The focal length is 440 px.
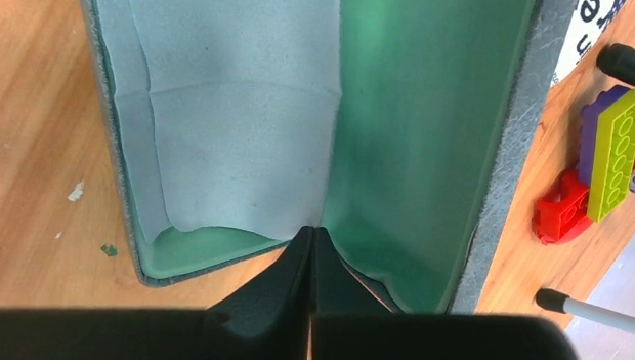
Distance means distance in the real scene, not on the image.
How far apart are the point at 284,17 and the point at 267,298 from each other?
0.08 metres

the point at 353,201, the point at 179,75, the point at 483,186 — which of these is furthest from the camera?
the point at 353,201

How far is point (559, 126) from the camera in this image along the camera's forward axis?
0.931 feet

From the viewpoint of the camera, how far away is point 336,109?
142 mm

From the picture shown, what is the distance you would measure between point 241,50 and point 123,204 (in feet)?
0.19

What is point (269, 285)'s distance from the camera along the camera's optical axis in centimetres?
9.3

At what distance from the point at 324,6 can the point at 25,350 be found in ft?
0.38

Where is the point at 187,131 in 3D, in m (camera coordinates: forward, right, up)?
(0.134, -0.039, 0.014)

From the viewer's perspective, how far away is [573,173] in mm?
312

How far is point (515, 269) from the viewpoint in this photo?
0.35 meters

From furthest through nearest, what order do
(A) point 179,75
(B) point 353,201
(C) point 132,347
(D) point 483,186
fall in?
(B) point 353,201
(A) point 179,75
(D) point 483,186
(C) point 132,347

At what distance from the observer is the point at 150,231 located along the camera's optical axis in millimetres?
142

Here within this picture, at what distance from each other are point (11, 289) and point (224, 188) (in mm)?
73

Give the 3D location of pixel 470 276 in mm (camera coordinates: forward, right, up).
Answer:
(117, 41, -26)

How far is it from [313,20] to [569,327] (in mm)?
560

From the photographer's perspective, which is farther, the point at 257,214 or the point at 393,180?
the point at 257,214

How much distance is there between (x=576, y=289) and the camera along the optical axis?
475 mm

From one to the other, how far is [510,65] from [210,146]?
0.292 feet

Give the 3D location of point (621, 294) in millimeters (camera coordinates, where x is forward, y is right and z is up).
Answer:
(510, 362, -137)

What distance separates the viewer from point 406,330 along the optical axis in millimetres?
33

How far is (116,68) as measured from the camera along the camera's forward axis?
114 mm

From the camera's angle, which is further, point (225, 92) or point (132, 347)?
point (225, 92)

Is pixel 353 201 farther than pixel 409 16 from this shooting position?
Yes
